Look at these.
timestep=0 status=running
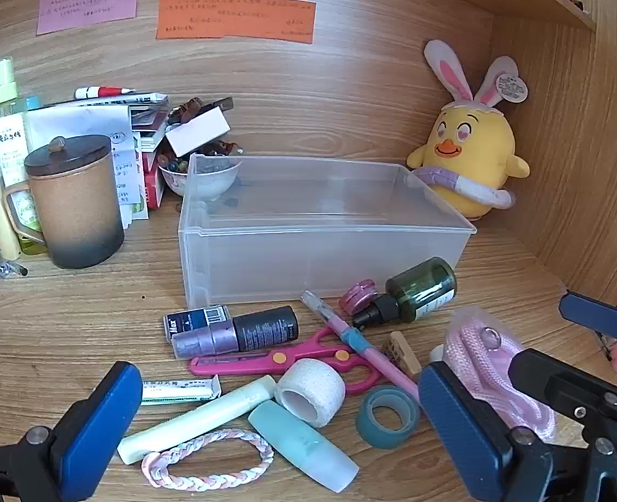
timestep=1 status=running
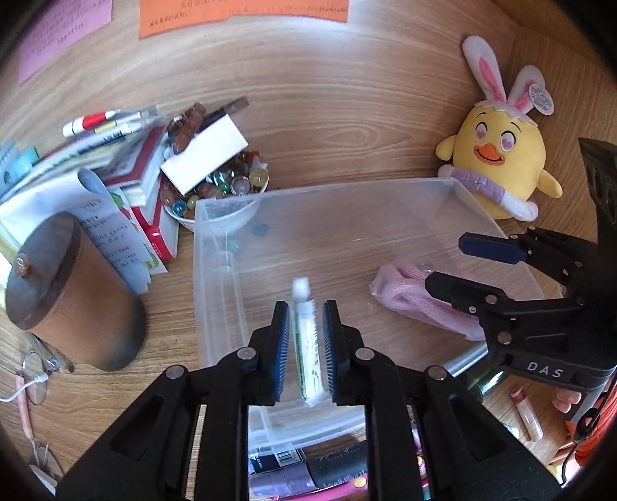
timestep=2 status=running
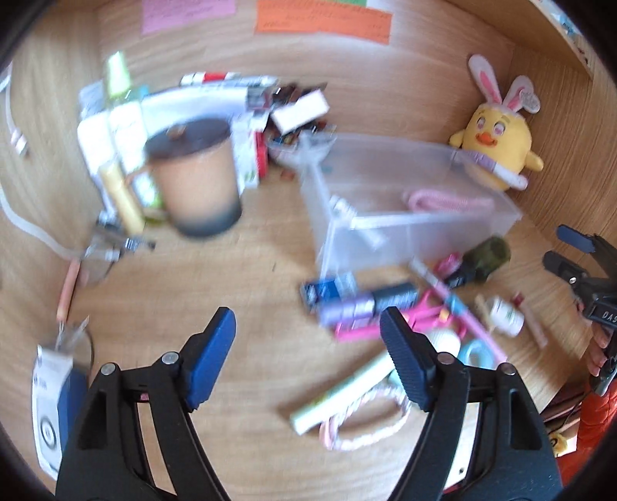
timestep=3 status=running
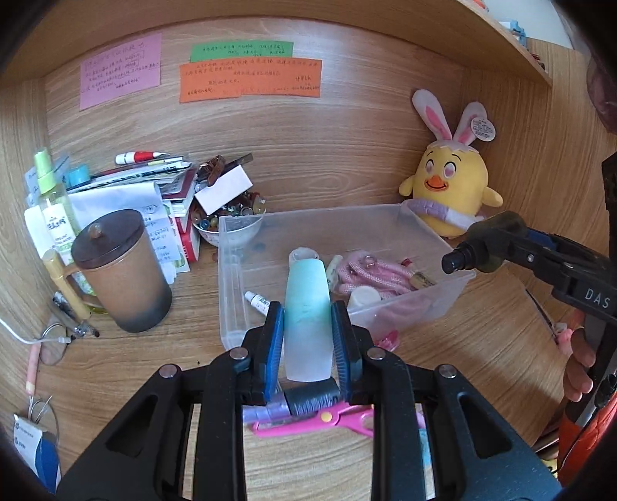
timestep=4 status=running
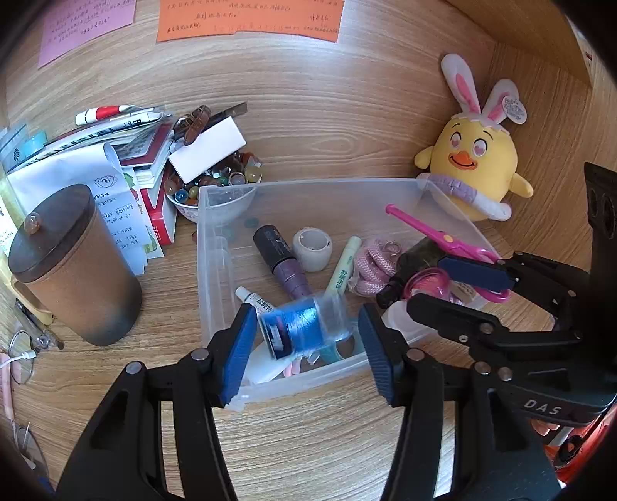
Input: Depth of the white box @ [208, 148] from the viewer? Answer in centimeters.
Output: 19.2 centimetres
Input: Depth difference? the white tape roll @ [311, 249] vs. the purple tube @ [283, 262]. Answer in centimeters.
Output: 3.1 centimetres
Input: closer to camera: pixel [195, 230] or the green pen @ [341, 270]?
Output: The green pen @ [341, 270]
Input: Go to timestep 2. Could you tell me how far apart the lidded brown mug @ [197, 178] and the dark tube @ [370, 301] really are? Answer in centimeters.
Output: 18.2 centimetres
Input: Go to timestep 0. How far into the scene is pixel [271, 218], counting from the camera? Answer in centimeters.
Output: 39.2 centimetres
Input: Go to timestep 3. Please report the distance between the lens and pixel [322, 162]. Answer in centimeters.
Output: 38.1 centimetres
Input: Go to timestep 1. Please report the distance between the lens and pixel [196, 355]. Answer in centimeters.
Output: 16.1 centimetres
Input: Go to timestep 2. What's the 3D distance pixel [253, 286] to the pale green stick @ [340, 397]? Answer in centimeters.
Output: 12.4 centimetres
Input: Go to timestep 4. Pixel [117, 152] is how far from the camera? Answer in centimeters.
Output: 12.4 centimetres
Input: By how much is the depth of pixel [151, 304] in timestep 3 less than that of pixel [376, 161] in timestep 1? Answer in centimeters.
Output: 11.7 centimetres
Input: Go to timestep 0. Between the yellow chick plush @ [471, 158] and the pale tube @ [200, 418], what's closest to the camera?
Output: The pale tube
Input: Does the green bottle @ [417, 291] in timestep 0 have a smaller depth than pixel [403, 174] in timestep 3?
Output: Yes
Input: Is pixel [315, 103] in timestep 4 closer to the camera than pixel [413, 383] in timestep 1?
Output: No
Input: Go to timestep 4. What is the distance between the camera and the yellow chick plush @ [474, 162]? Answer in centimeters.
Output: 26.3 centimetres
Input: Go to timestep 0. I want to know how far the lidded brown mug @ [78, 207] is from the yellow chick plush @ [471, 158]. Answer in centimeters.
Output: 46.0 centimetres
